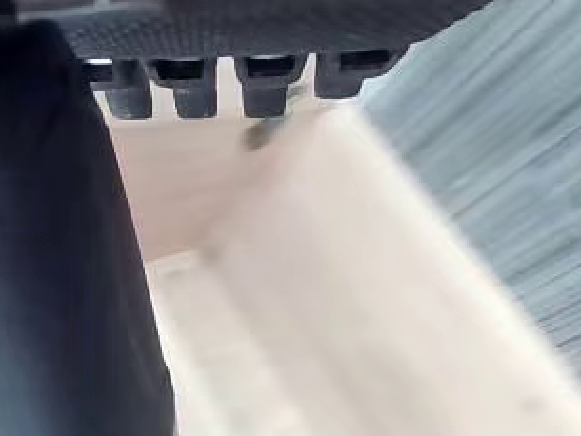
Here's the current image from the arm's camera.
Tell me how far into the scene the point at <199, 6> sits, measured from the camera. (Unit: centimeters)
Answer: approximately 6.1 cm
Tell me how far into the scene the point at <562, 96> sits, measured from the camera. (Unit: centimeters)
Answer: approximately 64.4 cm
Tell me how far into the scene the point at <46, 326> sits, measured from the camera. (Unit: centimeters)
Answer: approximately 5.4 cm
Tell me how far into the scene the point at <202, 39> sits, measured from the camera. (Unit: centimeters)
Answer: approximately 7.3 cm
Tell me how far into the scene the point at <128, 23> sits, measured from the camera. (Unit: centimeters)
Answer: approximately 6.5 cm
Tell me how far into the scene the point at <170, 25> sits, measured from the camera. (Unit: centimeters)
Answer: approximately 6.6 cm
